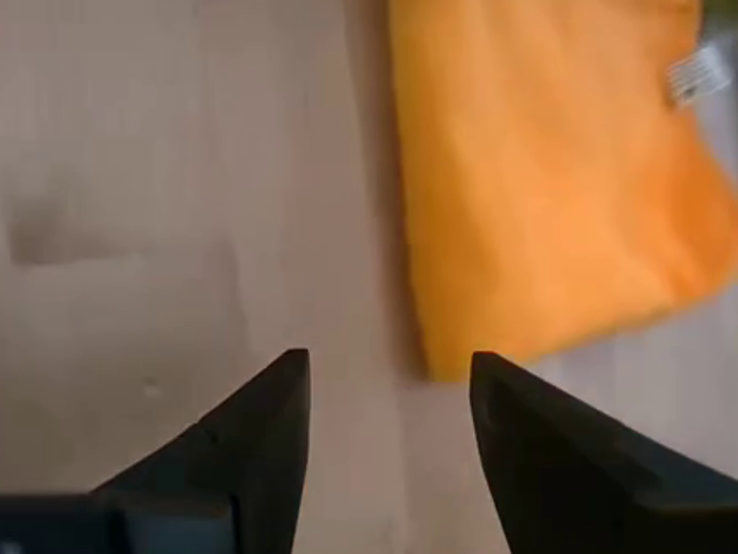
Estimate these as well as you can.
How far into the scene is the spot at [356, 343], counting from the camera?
Somewhere near 159 millimetres.
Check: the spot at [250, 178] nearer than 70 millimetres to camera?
nope
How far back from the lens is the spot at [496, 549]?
I'd say 199 millimetres.
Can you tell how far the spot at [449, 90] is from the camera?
The depth is 162 millimetres.
